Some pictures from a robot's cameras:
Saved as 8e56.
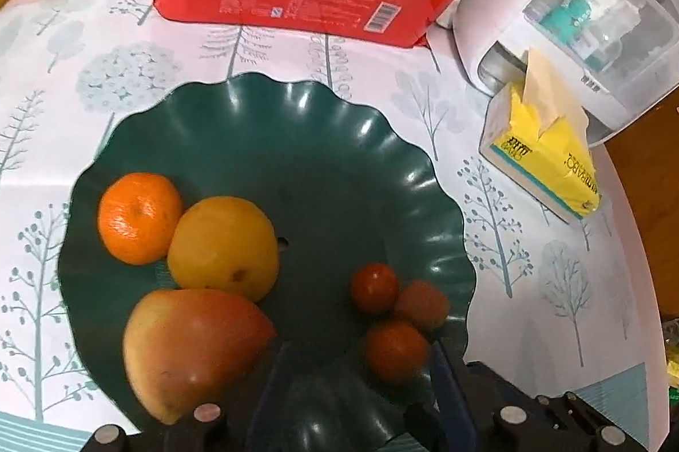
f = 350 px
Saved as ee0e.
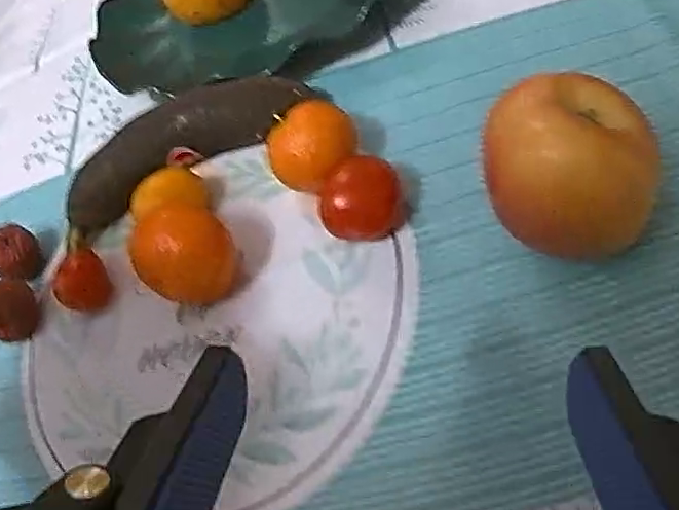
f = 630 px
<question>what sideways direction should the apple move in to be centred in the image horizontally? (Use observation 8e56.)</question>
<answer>right</answer>
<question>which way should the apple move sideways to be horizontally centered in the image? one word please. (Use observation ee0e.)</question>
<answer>left</answer>
